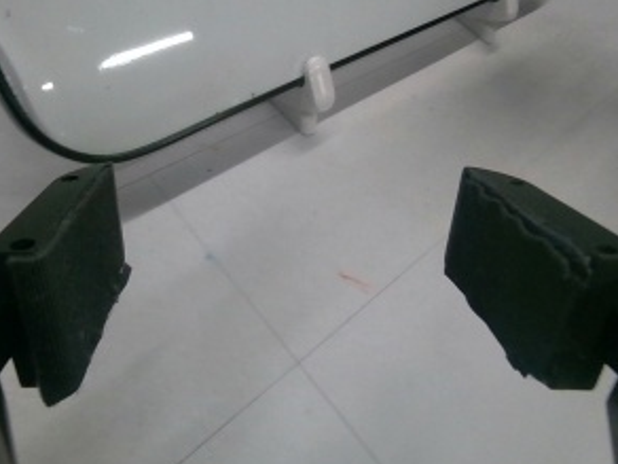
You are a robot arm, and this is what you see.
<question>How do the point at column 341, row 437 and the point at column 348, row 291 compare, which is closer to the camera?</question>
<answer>the point at column 341, row 437</answer>
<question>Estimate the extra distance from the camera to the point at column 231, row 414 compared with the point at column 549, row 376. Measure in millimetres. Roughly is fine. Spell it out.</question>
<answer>fifty-eight millimetres</answer>
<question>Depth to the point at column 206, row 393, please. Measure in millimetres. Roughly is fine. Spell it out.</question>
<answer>one hundred forty-four millimetres</answer>
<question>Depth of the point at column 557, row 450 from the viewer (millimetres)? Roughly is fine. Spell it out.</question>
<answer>one hundred seventy-seven millimetres</answer>
